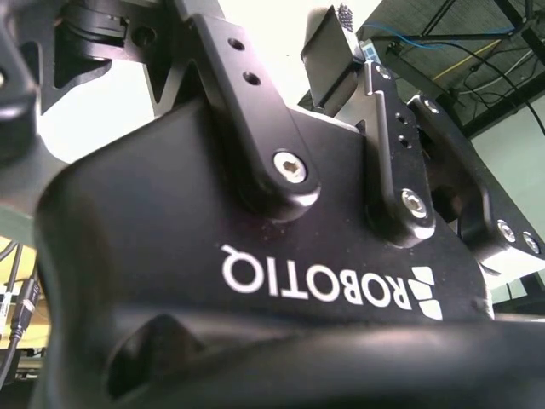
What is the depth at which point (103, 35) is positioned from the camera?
114 millimetres

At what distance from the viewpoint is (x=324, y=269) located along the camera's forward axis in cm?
7.4

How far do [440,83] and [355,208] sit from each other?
1535 millimetres

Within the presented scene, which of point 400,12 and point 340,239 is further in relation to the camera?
point 400,12

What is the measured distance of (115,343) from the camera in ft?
0.170

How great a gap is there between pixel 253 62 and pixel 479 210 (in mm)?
89

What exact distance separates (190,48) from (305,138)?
42 millimetres

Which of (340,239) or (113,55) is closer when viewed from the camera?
(340,239)

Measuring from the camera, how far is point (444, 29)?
116.6 centimetres

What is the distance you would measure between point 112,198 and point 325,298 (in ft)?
0.152

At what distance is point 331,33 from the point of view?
0.511 feet

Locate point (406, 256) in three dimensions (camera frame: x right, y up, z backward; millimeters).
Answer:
(36, -14, -88)

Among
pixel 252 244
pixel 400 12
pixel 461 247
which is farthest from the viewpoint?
pixel 400 12

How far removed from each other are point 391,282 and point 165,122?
0.215 ft

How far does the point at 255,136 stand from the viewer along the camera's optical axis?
0.076m

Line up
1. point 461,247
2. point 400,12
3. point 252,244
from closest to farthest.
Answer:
1. point 252,244
2. point 461,247
3. point 400,12

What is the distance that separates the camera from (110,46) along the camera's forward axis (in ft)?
0.380

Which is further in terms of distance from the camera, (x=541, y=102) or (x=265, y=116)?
(x=541, y=102)

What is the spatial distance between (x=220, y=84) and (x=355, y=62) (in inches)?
3.18

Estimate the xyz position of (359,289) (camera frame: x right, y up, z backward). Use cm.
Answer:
(2.0, -1.9, -7.5)

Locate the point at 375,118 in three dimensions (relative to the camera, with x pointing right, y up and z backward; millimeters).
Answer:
(35, 28, -111)

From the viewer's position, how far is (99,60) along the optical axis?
11.8cm

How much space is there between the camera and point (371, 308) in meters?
0.074
